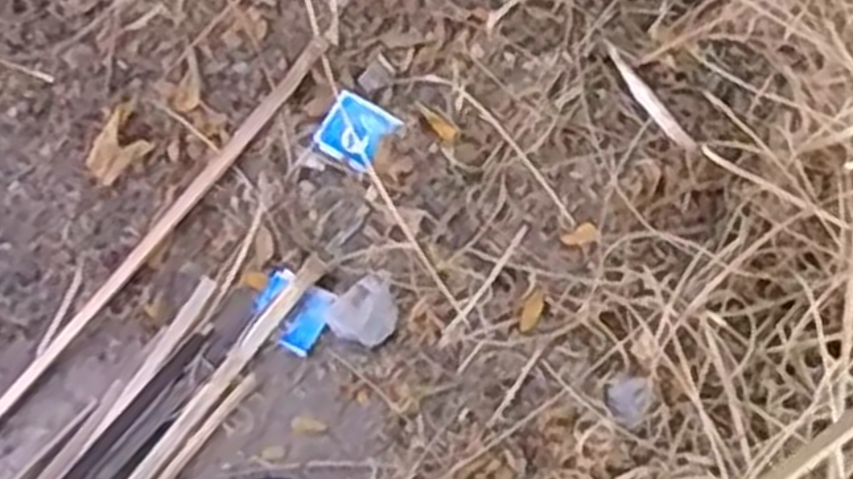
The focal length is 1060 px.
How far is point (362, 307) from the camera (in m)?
0.886
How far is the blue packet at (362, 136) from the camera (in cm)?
95.1
